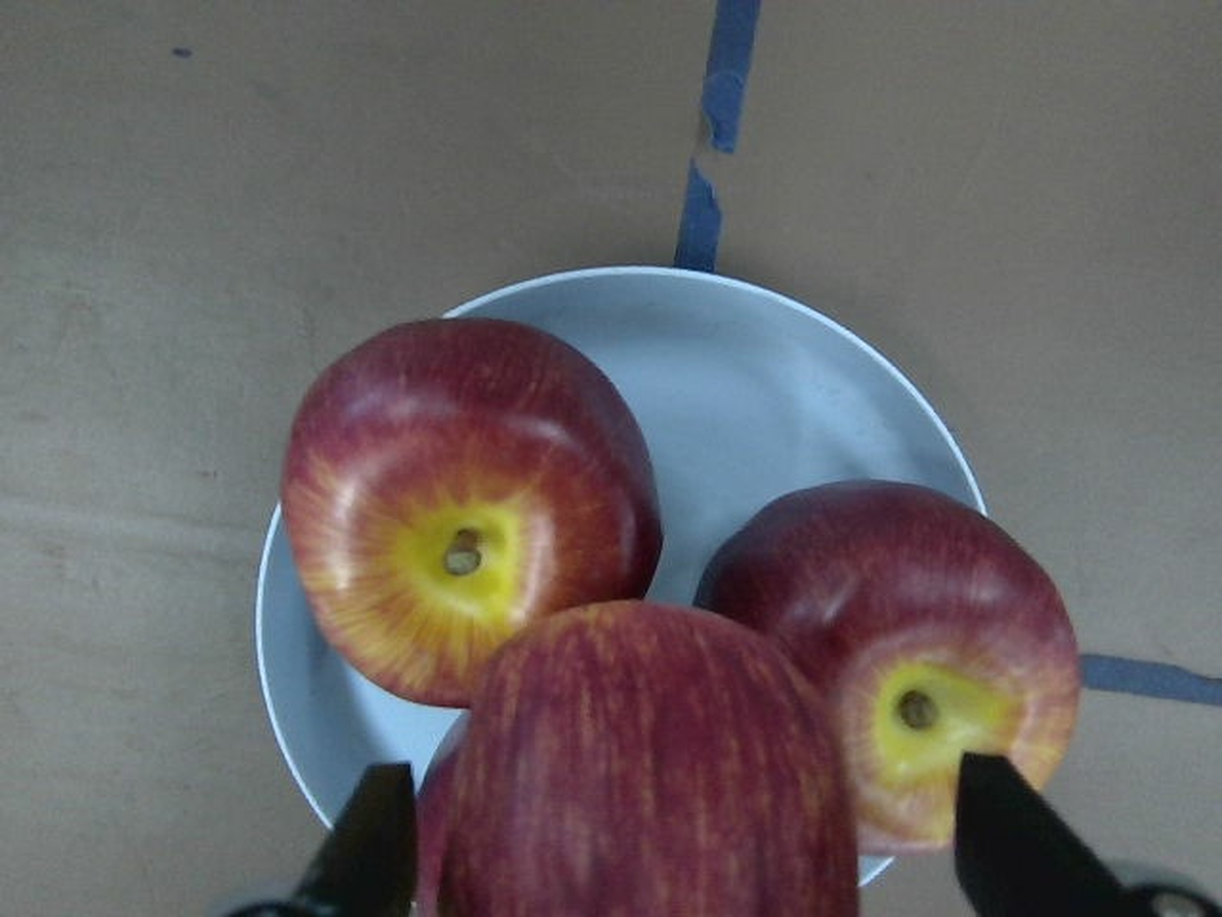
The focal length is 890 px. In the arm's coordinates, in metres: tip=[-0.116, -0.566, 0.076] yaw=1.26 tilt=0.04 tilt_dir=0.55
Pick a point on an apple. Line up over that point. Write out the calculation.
Apple: pixel (468, 491)
Spot straight below the gripper: (652, 637)
Error right in the image ≈ -0.036 m
Error up in the image ≈ 0.054 m
Image right, in the arm's axes = (cos(yaw), sin(yaw)) = (cos(1.26), sin(1.26)) = (0.306, 0.952)
Image up, in the arm's axes = (-sin(yaw), cos(yaw)) = (-0.952, 0.306)
Move = error right × image right + error up × image up = -0.036 × (0.306, 0.952) + 0.054 × (-0.952, 0.306) = (-0.062, -0.018) m
Goal = tip + move = (-0.116, -0.566) + (-0.062, -0.018) = (-0.178, -0.584) m
Distance to move = √((-0.062)² + (-0.018)²) = 0.065 m
Lined up already (within 0.02 m)? 0.065 ≥ 0.02, so no
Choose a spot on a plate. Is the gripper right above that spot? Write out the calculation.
Plate: pixel (760, 400)
Spot straight below the gripper: (652, 637)
Error right in the image ≈ 0.027 m
Error up in the image ≈ 0.064 m
Image right, in the arm's axes = (cos(yaw), sin(yaw)) = (cos(1.26), sin(1.26)) = (0.306, 0.952)
Image up, in the arm's axes = (-sin(yaw), cos(yaw)) = (-0.952, 0.306)
Move = error right × image right + error up × image up = 0.027 × (0.306, 0.952) + 0.064 × (-0.952, 0.306) = (-0.053, 0.045) m
Goal = tip + move = (-0.116, -0.566) + (-0.053, 0.045) = (-0.169, -0.521) m
Distance to move = √((-0.053)² + 0.045²) = 0.070 m
Lined up (within 0.02 m)? 0.070 ≥ 0.02, so no
